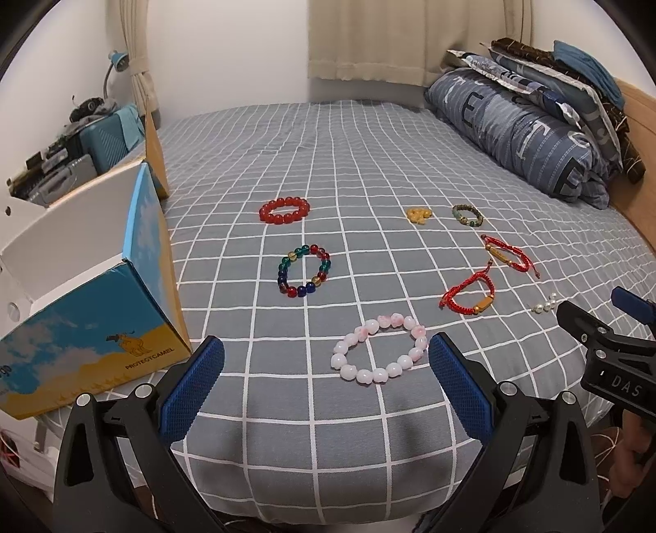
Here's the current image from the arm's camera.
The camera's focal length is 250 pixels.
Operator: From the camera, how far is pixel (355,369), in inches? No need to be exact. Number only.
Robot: 7
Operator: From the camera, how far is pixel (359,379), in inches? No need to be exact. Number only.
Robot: 7
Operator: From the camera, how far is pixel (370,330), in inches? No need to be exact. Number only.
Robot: 8
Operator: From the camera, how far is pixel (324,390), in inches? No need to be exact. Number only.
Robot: 7
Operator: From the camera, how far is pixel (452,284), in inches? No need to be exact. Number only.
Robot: 10
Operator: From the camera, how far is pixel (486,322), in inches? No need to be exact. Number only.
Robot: 8
